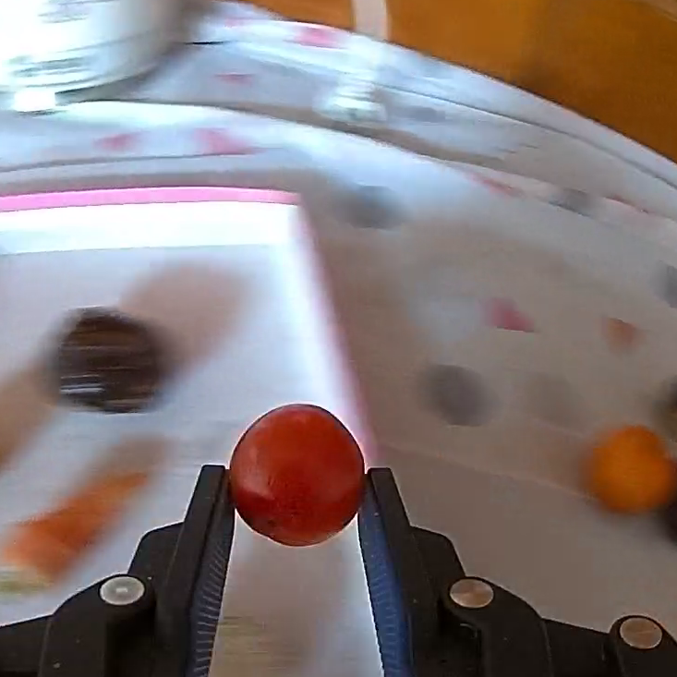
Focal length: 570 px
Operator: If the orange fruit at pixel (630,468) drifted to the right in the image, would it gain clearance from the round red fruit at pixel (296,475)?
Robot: yes
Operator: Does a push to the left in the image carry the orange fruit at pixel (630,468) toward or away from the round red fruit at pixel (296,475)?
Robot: toward
